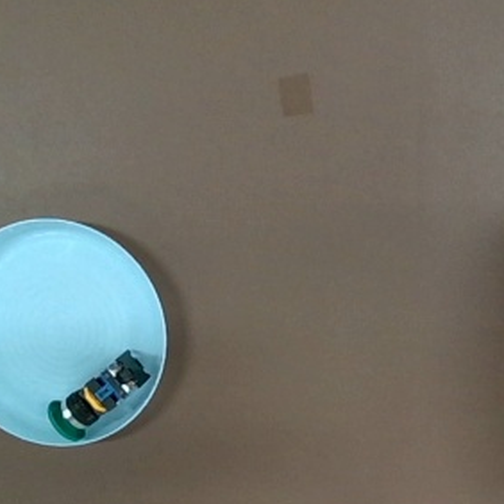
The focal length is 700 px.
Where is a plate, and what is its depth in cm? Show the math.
Pixel: (45, 301)
Opposite edges: (53, 218), (53, 445)
Size in the image = 445 − 218 = 227 px
Real size ≈ 18.4 cm
Distance from the camera = focal length × real size ÷ size in the image = 700 × 18.4 ÷ 227 = 56.7 cm
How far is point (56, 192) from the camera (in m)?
0.550
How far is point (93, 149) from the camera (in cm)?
54.2
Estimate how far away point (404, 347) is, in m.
0.550
